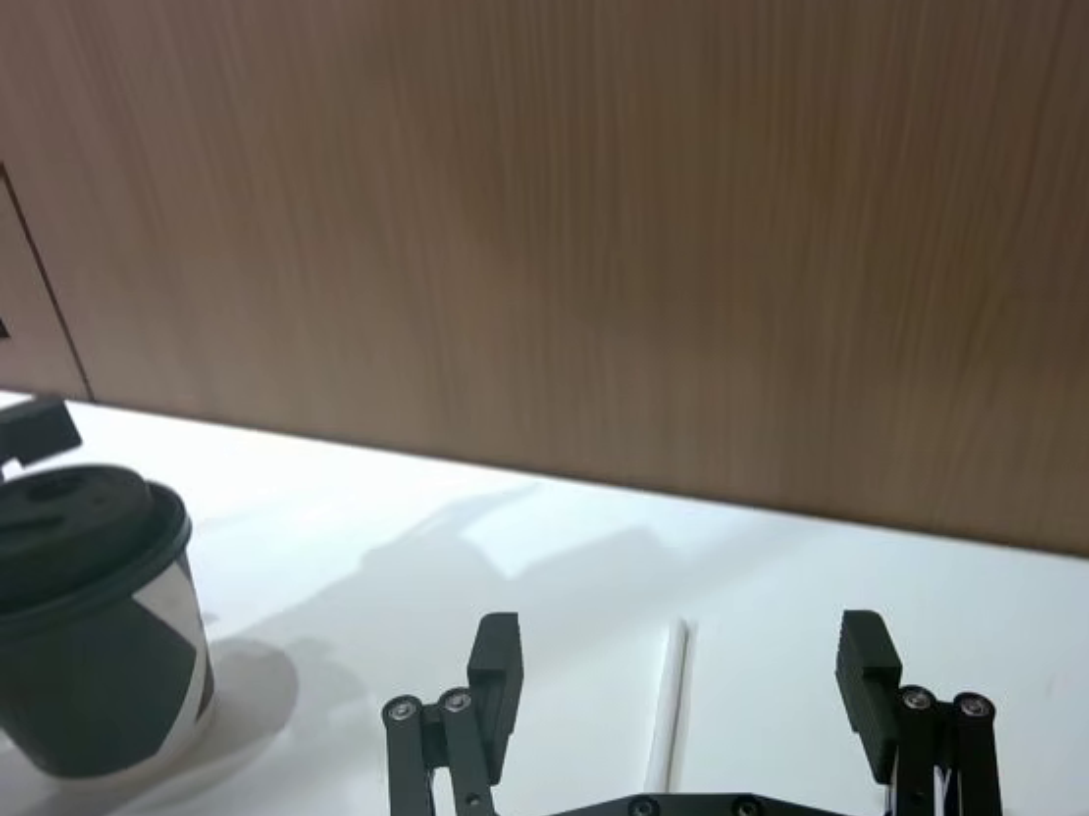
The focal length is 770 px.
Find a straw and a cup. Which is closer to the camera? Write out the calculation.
Straw: pixel (670, 699), depth ≈ 32.6 cm
Cup: pixel (91, 618), depth ≈ 24.9 cm
Depths: 24.9 < 32.6
Closer to the camera: cup
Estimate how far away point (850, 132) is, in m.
0.343
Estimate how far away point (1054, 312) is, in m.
0.350
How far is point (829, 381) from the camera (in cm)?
40.3
